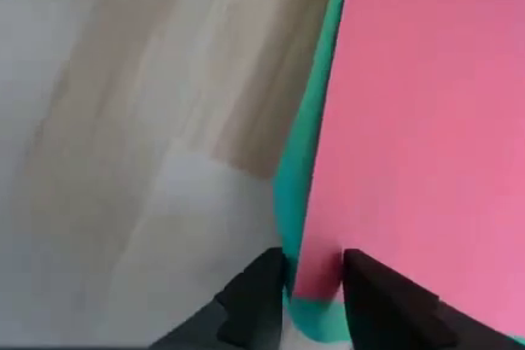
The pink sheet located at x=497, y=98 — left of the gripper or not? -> no
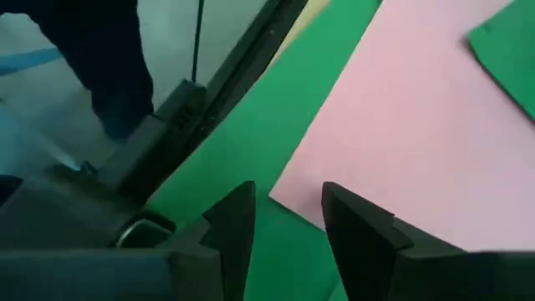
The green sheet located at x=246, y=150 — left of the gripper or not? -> yes
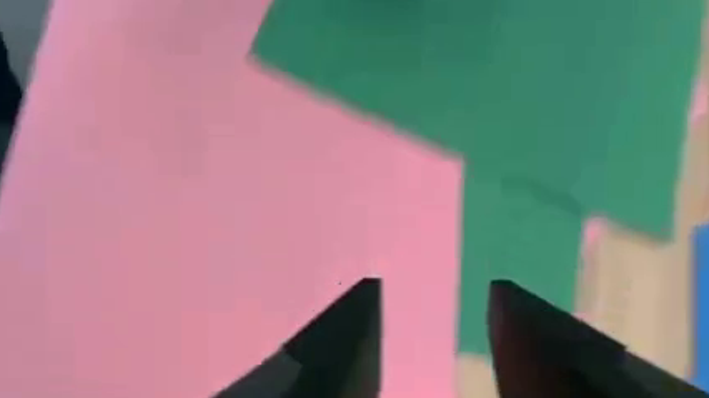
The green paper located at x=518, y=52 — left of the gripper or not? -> no
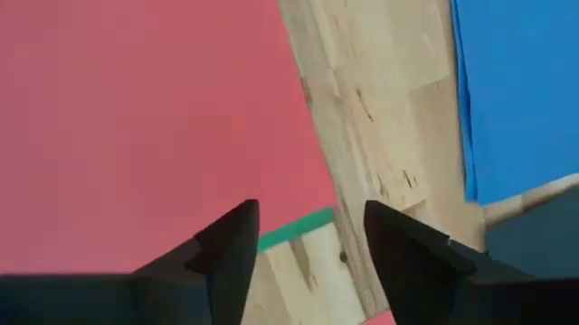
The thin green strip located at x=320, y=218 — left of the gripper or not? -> no
